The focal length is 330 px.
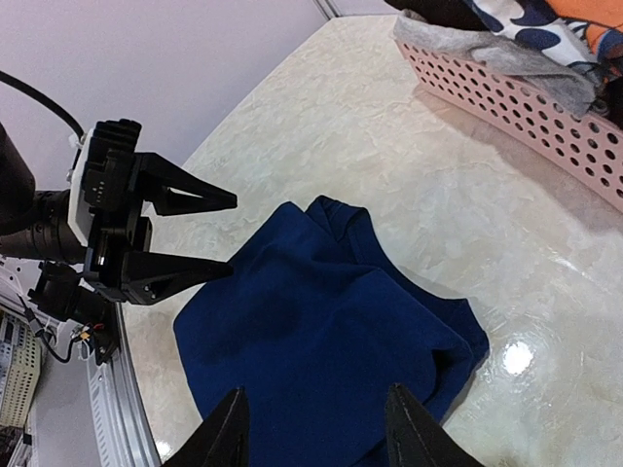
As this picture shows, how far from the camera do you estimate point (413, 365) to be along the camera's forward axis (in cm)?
18.6

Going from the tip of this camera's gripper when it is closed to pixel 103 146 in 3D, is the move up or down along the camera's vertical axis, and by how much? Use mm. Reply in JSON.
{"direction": "up", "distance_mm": 95}

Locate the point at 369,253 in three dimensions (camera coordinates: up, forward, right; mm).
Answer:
(-18, 279, 48)

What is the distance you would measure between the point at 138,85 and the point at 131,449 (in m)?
0.615

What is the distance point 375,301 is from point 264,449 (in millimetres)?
142

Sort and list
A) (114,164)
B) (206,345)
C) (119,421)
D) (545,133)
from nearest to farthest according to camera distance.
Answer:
(114,164) → (545,133) → (206,345) → (119,421)

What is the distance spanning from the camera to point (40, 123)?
456 millimetres

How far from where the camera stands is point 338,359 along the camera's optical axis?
0.226 meters

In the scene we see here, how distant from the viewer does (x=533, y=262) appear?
201 mm

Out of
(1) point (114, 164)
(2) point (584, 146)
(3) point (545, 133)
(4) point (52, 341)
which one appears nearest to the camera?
(1) point (114, 164)

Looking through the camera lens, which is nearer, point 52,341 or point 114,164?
point 114,164

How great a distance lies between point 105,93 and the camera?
513 millimetres

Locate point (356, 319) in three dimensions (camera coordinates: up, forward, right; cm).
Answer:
(-6.2, 22.9, 3.1)

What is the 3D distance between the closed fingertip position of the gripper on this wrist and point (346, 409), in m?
0.129

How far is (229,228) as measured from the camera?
42.0cm

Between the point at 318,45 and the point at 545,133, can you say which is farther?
the point at 318,45

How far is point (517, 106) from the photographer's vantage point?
0.700 feet

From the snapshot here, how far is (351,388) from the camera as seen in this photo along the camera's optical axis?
0.208 metres

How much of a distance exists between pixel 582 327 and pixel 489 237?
0.099 m

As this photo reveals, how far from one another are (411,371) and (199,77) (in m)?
0.651

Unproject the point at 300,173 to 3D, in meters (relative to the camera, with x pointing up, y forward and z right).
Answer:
(0.071, 0.397, -0.015)

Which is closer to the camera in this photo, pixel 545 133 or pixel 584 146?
pixel 584 146

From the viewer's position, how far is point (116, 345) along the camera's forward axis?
1.426ft

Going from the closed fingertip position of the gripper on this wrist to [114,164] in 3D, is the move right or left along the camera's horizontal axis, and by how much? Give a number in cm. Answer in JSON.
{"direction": "left", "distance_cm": 9.7}

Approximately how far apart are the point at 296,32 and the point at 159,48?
310 millimetres

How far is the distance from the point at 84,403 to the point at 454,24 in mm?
702

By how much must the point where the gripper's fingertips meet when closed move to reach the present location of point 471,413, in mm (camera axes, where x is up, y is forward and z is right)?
(-65, 83, 101)
